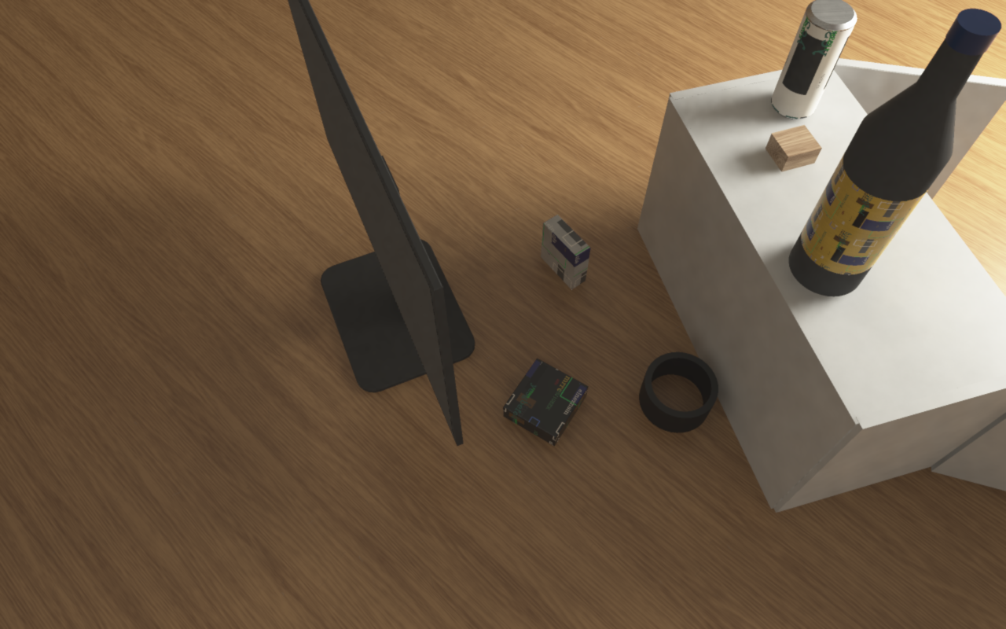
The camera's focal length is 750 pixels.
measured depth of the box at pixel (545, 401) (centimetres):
96
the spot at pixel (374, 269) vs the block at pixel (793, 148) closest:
block at pixel (793, 148)
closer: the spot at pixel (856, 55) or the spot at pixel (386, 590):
spot at pixel (386, 590)
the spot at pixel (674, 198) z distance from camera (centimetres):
98
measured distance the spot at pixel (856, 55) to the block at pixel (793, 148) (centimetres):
66
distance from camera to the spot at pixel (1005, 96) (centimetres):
94
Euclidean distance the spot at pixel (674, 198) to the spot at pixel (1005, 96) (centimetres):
43
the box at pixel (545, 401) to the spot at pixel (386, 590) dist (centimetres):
30
